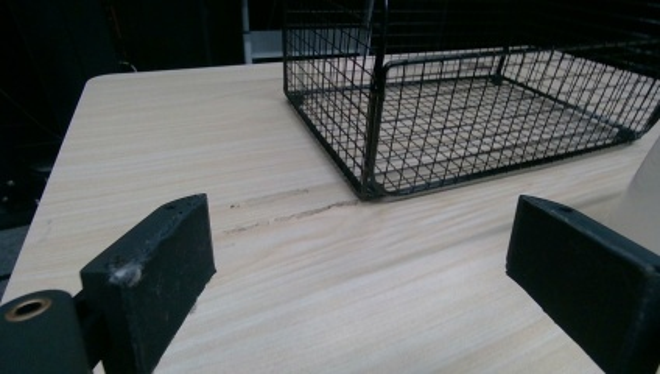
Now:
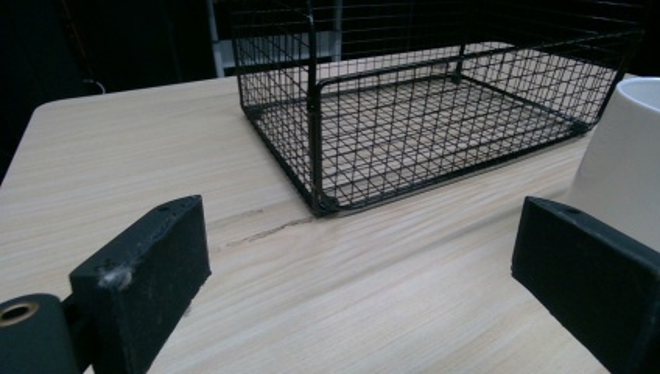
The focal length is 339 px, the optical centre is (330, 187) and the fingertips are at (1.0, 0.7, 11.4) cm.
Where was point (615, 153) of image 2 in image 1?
out of view
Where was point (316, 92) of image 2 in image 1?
[382, 74]
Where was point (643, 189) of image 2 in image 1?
out of view
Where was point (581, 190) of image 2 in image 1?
[635, 198]
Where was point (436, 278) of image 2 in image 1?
[481, 268]
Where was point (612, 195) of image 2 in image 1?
out of view
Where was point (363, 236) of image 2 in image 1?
[409, 221]
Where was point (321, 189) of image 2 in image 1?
[372, 172]
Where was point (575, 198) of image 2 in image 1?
[628, 204]
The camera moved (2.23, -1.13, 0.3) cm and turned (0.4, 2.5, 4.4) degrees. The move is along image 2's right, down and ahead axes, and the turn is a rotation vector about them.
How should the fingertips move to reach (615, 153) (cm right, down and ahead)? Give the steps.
In image 1: out of view, so can't triangulate
Depth ≈ 16.4 cm
Right of the camera ≈ 14.0 cm
Down from the camera ≈ -1.7 cm
Offset = (right, down, depth) - fingertips = (14.0, -1.7, 16.4) - (1.0, 0.7, 11.4) = (13.0, -2.4, 5.0) cm
Is that point where the fingertips would close? no
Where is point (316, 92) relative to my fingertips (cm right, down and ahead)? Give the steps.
In image 1: (382, 74)
Lens distortion: small
Without the rotation = (382, 74) rotated by (-0.4, -2.5, -4.4) degrees = (358, 74)
Disparity in x = 358 - 316 = 42 px
Pixels from centre = 358 - 330 = 28 px
Depth = (focal length × move right - pixels from centre × move ahead) / disparity = (339 × 2.23 - 28 × 0.3) / 42 = (755.97 - 8.4) / 42 = 747.57 / 42 = 17.8 cm
Right of the camera = (x - centre x) × depth / focal length = (316 - 330) × 17.8 / 339 = -0.7 cm
Down from the camera = (y - centre y) × depth / focal length = (92 - 187) × 17.8 / 339 = -5.0 cm
Offset = (right, down, depth) - fingertips = (-0.7, -5.0, 17.8) - (1.0, 0.7, 11.4) = (-1.7, -5.7, 6.4) cm
Is that point where the fingertips would close? no
